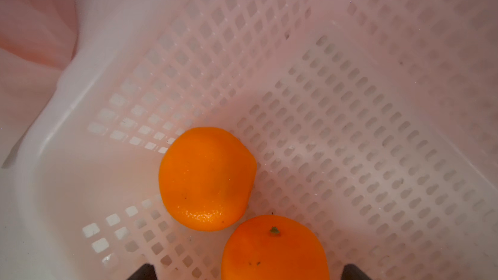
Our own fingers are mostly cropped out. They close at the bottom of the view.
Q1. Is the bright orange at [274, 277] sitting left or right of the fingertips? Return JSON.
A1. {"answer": "right"}

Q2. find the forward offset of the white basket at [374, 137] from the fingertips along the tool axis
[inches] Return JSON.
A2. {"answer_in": 3.9}

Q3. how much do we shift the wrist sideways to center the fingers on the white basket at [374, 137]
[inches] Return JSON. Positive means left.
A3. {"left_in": -4.2}

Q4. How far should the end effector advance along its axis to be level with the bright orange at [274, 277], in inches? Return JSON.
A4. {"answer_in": 0.5}

